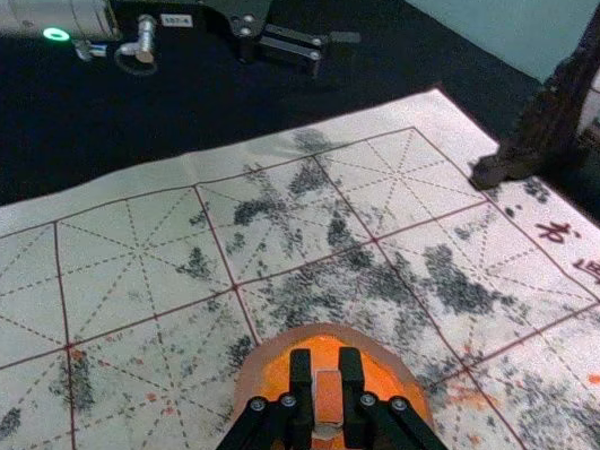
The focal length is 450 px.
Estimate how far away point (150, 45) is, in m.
0.254
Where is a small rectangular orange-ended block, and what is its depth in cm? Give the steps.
Position in the image: (327, 383)
Edge pixels: (326, 370), (329, 424)
Size in pixels = sqrt((329 - 326)^2 + (424 - 370)^2) = 54 px
Actual size ≈ 1.6 cm
Depth = focal length * actual size / size in pixels = 450 * 1.6 / 54 = 13.3 cm
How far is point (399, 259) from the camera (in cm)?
29.1
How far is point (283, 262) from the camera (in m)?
0.289
